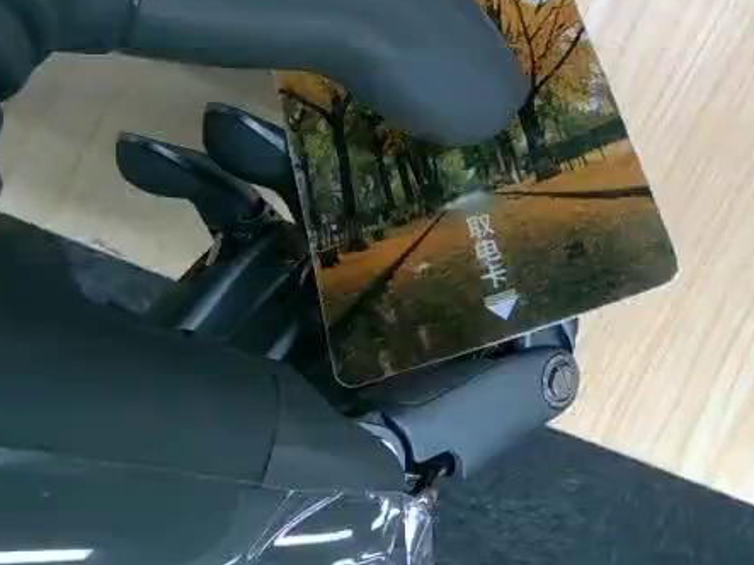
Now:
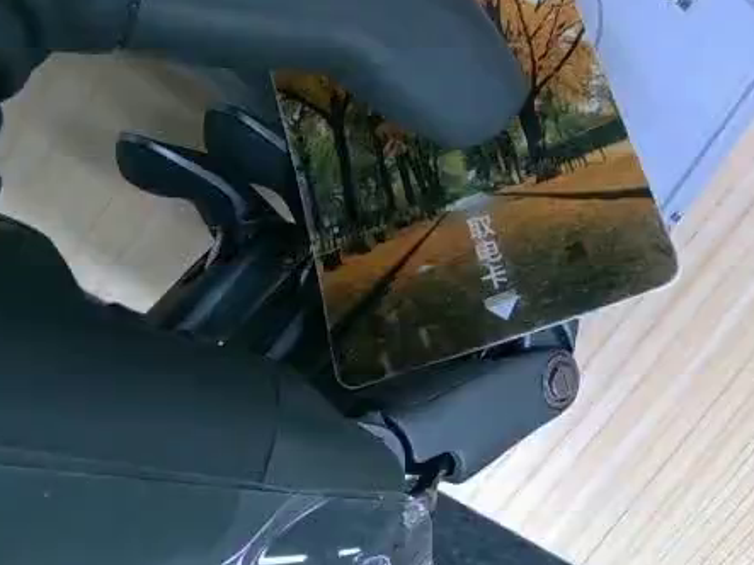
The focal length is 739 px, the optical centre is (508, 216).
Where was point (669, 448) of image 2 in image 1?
hidden
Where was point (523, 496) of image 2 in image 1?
hidden
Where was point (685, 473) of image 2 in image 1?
hidden
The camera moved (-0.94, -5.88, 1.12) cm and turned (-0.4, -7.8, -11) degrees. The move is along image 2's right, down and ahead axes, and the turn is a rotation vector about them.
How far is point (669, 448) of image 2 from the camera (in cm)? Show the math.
Same point in image 1: hidden, so can't triangulate
Estimated depth ≈ 20.0 cm
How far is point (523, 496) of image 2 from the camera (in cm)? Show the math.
Same point in image 1: hidden, so can't triangulate
Estimated depth ≈ 19.5 cm
